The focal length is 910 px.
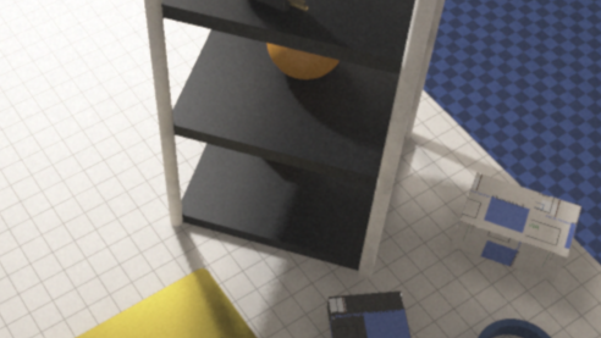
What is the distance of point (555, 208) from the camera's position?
42.77 inches

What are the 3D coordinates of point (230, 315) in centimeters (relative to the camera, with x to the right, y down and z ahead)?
(-8.0, 16.6, 102.8)

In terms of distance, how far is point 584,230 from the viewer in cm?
222.3

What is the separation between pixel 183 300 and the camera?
1036 mm

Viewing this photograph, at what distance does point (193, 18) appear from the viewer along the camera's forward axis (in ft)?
2.710

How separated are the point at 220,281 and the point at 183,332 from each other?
0.274ft

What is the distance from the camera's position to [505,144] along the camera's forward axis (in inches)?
93.16

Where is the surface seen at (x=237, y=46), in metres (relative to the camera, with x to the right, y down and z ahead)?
(-0.071, -0.137, 1.031)

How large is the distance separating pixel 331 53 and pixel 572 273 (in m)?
0.471

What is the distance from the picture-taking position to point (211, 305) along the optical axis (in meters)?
1.034

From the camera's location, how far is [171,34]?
1299mm

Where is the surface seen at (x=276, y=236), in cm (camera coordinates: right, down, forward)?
(-2.9, 8.0, 108.8)

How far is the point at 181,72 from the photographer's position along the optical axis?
1.258m

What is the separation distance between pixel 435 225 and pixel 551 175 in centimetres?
127.2

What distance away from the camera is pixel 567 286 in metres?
1.089

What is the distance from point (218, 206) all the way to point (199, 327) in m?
0.161
